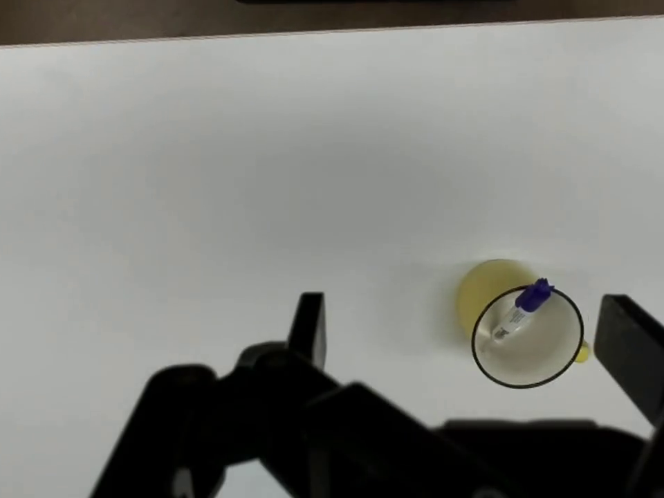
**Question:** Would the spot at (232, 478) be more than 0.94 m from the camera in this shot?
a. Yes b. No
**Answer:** b

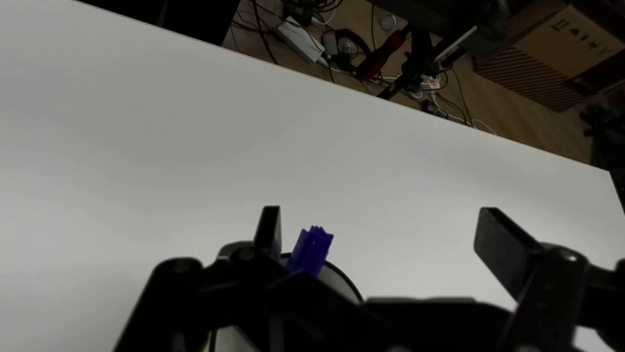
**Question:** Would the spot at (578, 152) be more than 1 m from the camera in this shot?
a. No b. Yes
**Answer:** b

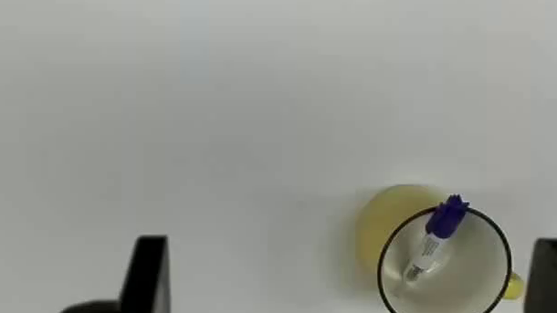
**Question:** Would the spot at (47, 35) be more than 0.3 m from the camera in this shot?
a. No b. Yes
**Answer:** b

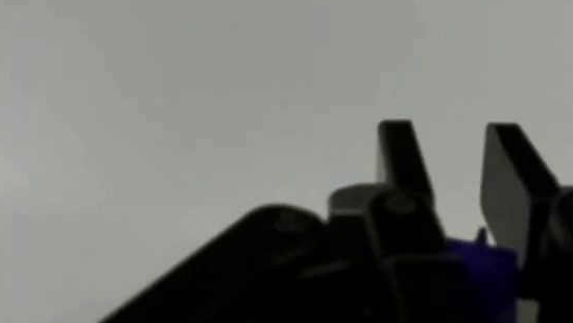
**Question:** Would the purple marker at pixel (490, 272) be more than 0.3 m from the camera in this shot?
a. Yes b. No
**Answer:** b

